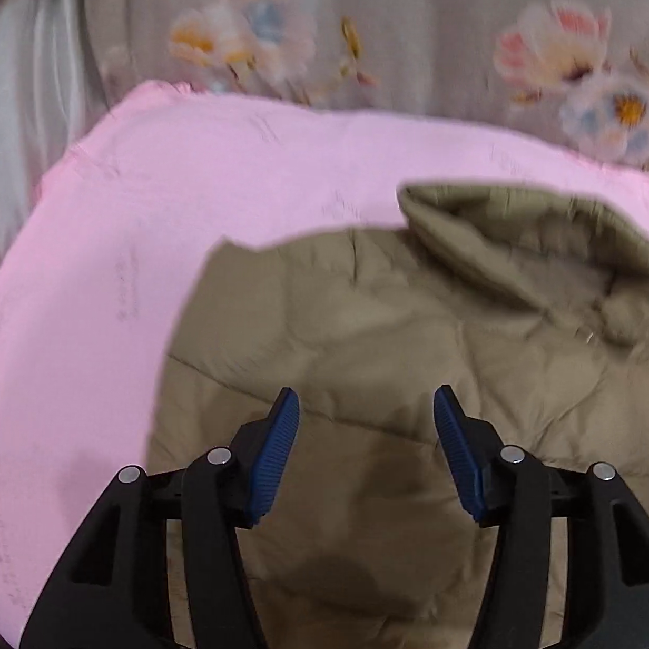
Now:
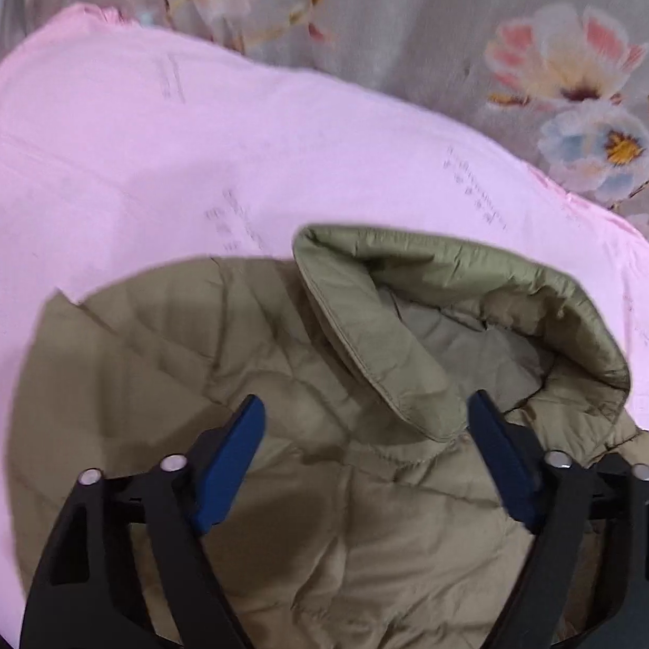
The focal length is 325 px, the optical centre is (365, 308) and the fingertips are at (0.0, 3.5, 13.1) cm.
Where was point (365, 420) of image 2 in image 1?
[468, 306]
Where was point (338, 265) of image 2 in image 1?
[428, 207]
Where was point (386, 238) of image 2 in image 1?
[456, 187]
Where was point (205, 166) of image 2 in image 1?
[312, 181]
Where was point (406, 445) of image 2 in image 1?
[507, 317]
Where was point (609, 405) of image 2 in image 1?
out of view
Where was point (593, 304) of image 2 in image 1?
[622, 218]
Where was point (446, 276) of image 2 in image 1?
[503, 210]
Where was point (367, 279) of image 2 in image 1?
[450, 217]
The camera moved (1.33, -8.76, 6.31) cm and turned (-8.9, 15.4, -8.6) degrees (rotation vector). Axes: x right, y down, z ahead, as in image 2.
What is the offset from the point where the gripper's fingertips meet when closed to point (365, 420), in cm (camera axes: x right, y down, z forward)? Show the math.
Match in image 1: (468, 306)
Lens distortion: small
With the camera's turn undone = (468, 306) rotated by (8.9, -15.4, 8.6) degrees = (381, 265)
Disparity in y = 265 - 420 = -155 px
Pixels from centre = 265 - 308 = -43 px
Depth = (focal length · move down - pixels from centre · move ahead) / disparity = (325 · (-8.76) - (-43) · 6.31) / (-155) = (-2847 - (-271.33)) / (-155) = -2575.67 / (-155) = 16.6 cm
Right of the camera ≈ 0.0 cm
Down from the camera ≈ 6.0 cm
From the fingertips = (right, down, depth) - fingertips = (0.0, 6.0, 16.6) - (0.0, 3.5, 13.1) = (0.0, 2.5, 3.5) cm
Would the fingertips close on that exact spot? no
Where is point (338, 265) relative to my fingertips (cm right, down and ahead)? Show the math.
Match in image 1: (428, 207)
Lens distortion: small
With the camera's turn undone = (428, 207) rotated by (8.9, -15.4, 8.6) degrees = (360, 156)
Disparity in y = 156 - 265 = -109 px
Pixels from centre = 156 - 308 = -152 px
Depth = (focal length · move down - pixels from centre · move ahead) / disparity = (325 · (-8.76) - (-152) · 6.31) / (-109) = (-2847 - (-959.12)) / (-109) = -1887.88 / (-109) = 17.3 cm
Right of the camera = (x - centre x) · depth / focal length = (338 - 365) · 17.3 / 325 = -1.4 cm
Down from the camera = (y - centre y) · depth / focal length = (265 - 308) · 17.3 / 325 = -2.3 cm
From the fingertips = (right, down, depth) - fingertips = (-1.4, -2.3, 17.3) - (0.0, 3.5, 13.1) = (-1.4, -5.8, 4.2) cm
Would the fingertips close on that exact spot? no
